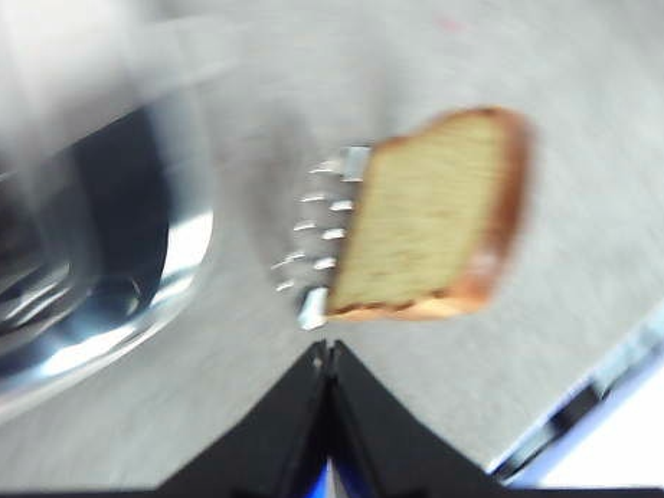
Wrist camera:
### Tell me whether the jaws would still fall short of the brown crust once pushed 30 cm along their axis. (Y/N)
N

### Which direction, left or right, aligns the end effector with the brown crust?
Right

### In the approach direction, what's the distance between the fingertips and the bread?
16.3 cm

